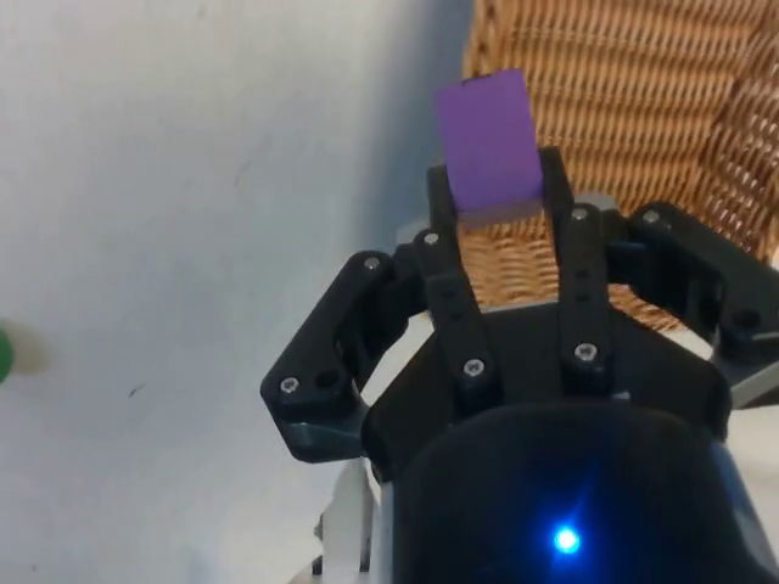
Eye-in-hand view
### Guess the length of the block at <489, 147>. Give it in millimetres. Number only.
41

### How wide is the block at <489, 147> from the gripper's point of view? Give it in millimetres. Number only.
25

### What distance separates the block at <489, 147> from the camera? Give it in millimetres. Number only.
206

